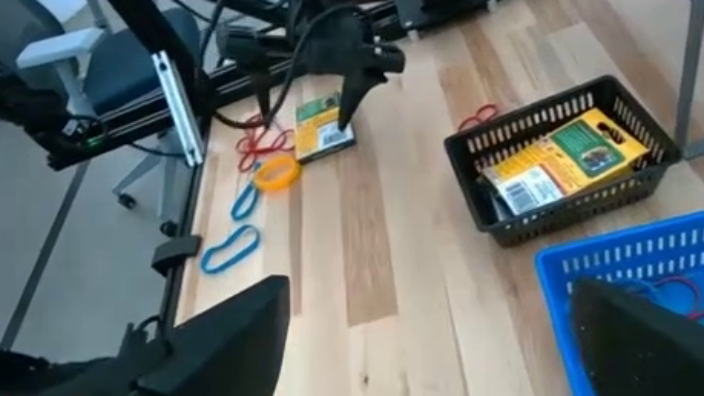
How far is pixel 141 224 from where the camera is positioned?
200.7 centimetres

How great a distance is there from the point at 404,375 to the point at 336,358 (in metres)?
0.062

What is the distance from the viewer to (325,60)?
431 millimetres

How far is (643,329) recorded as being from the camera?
0.077 m

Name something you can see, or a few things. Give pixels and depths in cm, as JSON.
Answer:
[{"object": "yellow packet", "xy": [565, 158], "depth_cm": 40.2}]

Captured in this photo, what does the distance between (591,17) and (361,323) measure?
0.430 meters

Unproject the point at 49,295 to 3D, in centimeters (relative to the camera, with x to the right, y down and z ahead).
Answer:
(-114.2, 37.1, 194.3)

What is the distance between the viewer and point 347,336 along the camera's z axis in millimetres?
417

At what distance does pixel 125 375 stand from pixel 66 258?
228.8 cm

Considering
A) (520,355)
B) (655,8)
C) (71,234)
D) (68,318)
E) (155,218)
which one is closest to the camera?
(520,355)

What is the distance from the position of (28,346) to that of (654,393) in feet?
7.068

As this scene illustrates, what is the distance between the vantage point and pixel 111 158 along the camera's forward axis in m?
2.432

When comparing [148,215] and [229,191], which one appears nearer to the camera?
[229,191]

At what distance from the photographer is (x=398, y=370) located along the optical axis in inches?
14.99

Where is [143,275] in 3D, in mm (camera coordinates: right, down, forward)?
(-741, 278, 1817)

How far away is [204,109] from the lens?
28.71 inches

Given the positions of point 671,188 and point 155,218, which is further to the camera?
point 155,218

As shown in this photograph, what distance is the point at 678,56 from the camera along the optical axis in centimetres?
46.8
